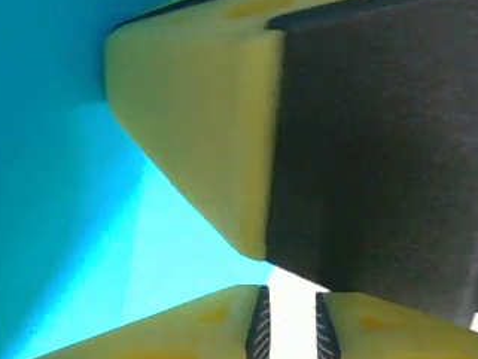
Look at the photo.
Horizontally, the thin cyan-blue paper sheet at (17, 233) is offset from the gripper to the left.
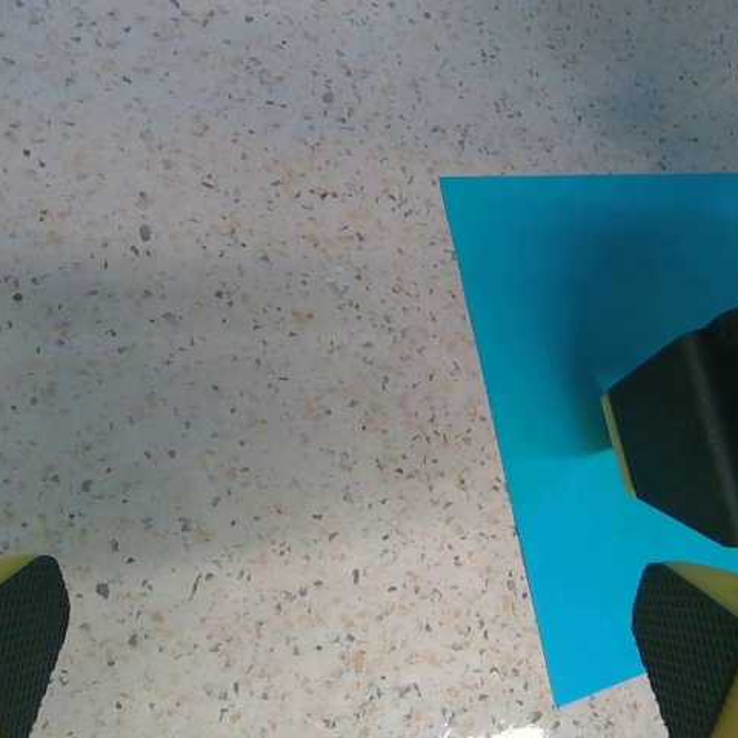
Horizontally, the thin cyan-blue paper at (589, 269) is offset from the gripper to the right.
